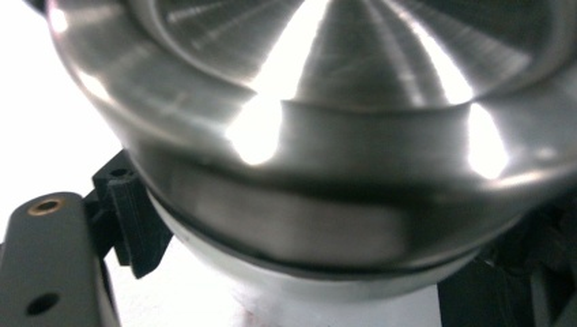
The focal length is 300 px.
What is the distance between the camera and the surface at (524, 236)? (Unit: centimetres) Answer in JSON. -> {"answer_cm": 7.6}
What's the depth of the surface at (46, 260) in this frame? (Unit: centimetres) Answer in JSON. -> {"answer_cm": 5.5}
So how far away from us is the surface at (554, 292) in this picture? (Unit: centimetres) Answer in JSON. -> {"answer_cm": 6.0}
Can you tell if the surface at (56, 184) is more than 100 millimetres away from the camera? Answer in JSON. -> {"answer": true}
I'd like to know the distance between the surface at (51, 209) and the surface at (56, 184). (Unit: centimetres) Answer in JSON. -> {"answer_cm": 16.1}
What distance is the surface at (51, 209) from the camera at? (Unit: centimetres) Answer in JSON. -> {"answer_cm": 6.8}
